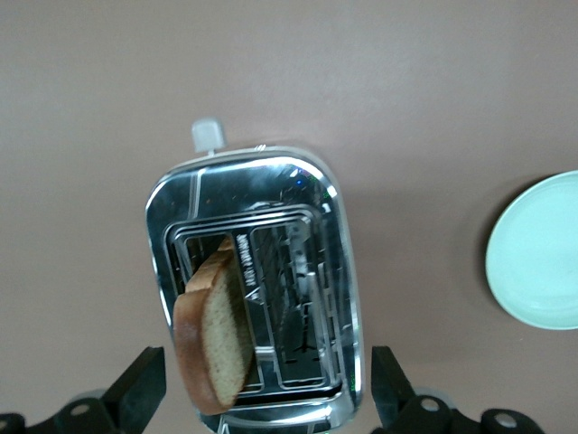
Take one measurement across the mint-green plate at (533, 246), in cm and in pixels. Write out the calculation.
True span: about 17.5 cm
Edge pixels: (531, 187), (531, 325)
Span in the image = 325 - 187 = 138 px
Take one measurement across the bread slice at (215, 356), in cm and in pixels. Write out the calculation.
True span: about 10.4 cm
Edge pixels: (198, 269), (226, 409)
Span in the image = sqrt((226 - 198)^2 + (409 - 269)^2) = 143 px
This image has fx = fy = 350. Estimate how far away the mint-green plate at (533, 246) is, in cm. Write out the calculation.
Depth = focal length * true span / span in the image = 350 * 17.5 / 138 = 44.4 cm
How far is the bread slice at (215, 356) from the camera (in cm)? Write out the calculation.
Depth = focal length * true span / span in the image = 350 * 10.4 / 143 = 25.5 cm
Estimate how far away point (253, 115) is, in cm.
41.5
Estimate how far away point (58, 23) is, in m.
0.403
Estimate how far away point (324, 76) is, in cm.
40.1
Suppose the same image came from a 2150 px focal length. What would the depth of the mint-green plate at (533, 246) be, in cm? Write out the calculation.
Depth = focal length * true span / span in the image = 2150 * 17.5 / 138 = 272.6 cm
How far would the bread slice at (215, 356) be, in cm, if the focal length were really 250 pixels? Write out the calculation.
Depth = focal length * true span / span in the image = 250 * 10.4 / 143 = 18.2 cm
